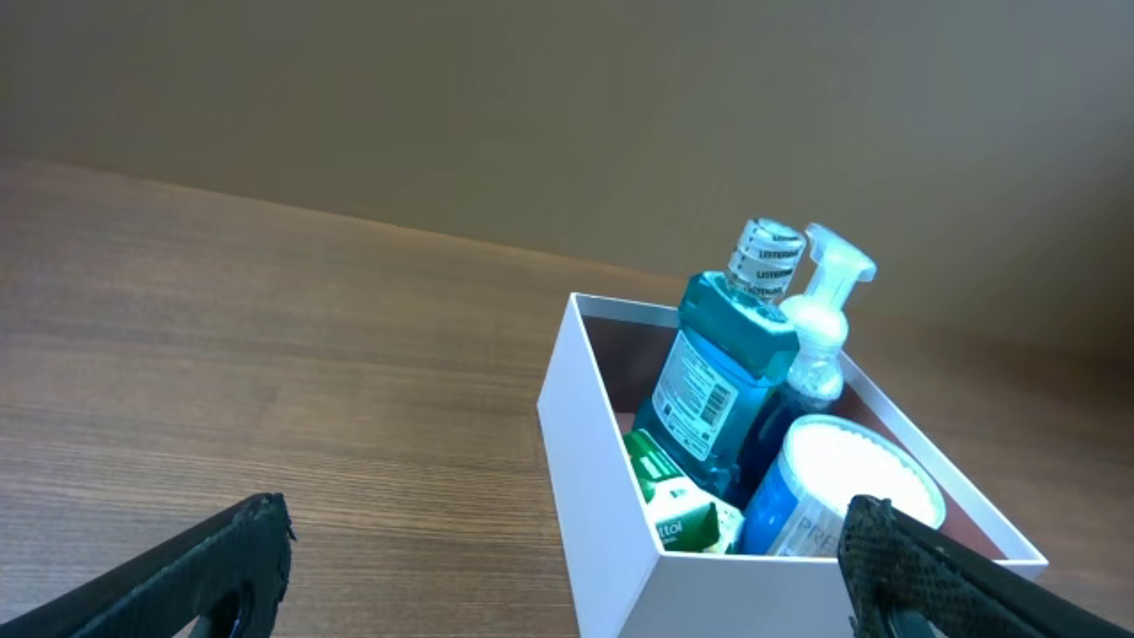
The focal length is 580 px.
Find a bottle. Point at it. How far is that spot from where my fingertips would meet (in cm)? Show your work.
Where the fingertips would meet: at (561, 523), depth ≈ 9.5 cm
Bottle: at (734, 348), depth ≈ 30.0 cm
Ahead = object depth - fingertip depth = 30.0 - 9.5 = 20.5 cm
Right of the fingertips ≈ 8.8 cm
Down from the fingertips ≈ -1.9 cm
Straight-line distance = sqrt(ahead^2 + right^2 + down^2) = sqrt(20.5^2 + 8.8^2 + (-1.9)^2) = 22.4 cm
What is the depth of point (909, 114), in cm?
59.4
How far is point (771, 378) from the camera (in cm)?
29.7
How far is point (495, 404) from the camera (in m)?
0.391
